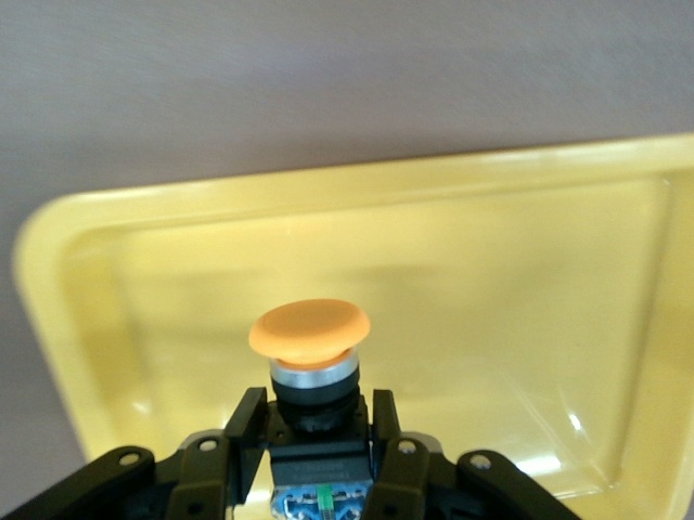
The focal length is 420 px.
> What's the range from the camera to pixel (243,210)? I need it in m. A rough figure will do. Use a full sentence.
The z-distance from the camera to pixel (243,210) is 0.17 metres.
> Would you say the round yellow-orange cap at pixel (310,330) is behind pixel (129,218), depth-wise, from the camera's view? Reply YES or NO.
NO
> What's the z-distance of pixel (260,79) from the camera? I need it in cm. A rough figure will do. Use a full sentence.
The z-distance from the camera to pixel (260,79) is 18 centimetres.
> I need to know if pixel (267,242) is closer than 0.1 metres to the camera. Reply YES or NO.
NO
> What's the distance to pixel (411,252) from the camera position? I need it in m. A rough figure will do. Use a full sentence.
The distance from the camera to pixel (411,252) is 0.21 metres.
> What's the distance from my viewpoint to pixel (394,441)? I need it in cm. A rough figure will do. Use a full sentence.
From the viewpoint of this photo, pixel (394,441) is 12 centimetres away.
